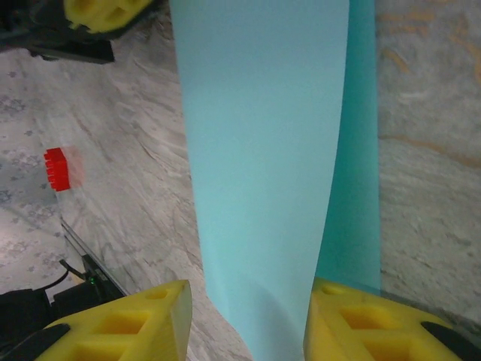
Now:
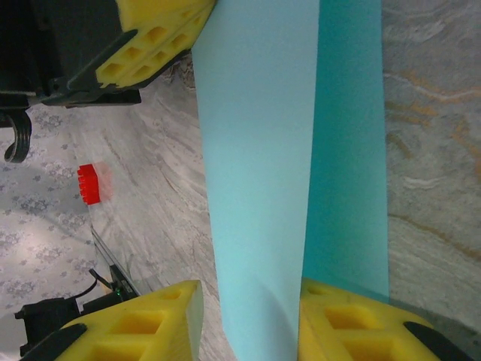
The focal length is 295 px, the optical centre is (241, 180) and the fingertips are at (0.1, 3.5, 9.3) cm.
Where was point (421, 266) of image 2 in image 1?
[416, 186]
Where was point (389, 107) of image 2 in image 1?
[385, 20]
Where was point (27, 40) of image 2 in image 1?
out of view
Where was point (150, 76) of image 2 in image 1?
[125, 24]
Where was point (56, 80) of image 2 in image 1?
[18, 12]
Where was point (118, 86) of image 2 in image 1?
[89, 31]
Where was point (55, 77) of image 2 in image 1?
[17, 8]
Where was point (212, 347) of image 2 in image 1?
[194, 322]
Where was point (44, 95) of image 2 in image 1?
[5, 31]
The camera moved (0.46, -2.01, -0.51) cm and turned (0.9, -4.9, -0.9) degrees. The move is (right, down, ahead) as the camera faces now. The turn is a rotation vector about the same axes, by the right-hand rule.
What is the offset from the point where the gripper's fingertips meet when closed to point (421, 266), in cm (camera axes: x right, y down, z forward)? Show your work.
In image 1: (416, 186)
Lens distortion: small
Corrected for the turn = (416, 186) rotated by (-0.9, 4.9, 0.9) degrees = (452, 194)
Disparity in y = 194 - 266 = -72 px
Pixels from centre = 194 - 180 = 14 px
Depth = (focal length × move down - pixels from centre × move ahead) / disparity = (295 × (-2.01) - 14 × (-0.51)) / (-72) = (-592.95 - (-7.14)) / (-72) = -585.81 / (-72) = 8.1 cm
Right of the camera = (x - centre x) × depth / focal length = (421 - 241) × 8.1 / 295 = 4.9 cm
Down from the camera = (y - centre y) × depth / focal length = (266 - 180) × 8.1 / 295 = 2.4 cm
From the fingertips = (right, down, depth) - fingertips = (4.9, 2.4, 8.1) - (0.1, 3.5, 9.3) = (4.8, -1.1, -1.2) cm
Between the fingers? maybe
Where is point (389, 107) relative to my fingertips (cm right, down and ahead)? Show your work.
In image 1: (385, 20)
Lens distortion: small
Corrected for the turn = (385, 20) rotated by (-0.9, 4.9, 0.9) degrees = (419, 21)
Disparity in y = 21 - 107 = -86 px
Pixels from centre = 21 - 180 = -159 px
Depth = (focal length × move down - pixels from centre × move ahead) / disparity = (295 × (-2.01) - (-159) × (-0.51)) / (-86) = (-592.95 - 81.09) / (-86) = -674.04 / (-86) = 7.8 cm
Right of the camera = (x - centre x) × depth / focal length = (389 - 241) × 7.8 / 295 = 3.9 cm
Down from the camera = (y - centre y) × depth / focal length = (107 - 180) × 7.8 / 295 = -1.9 cm
From the fingertips = (right, down, depth) - fingertips = (3.9, -1.9, 7.8) - (0.1, 3.5, 9.3) = (3.8, -5.4, -1.5) cm
Between the fingers? no
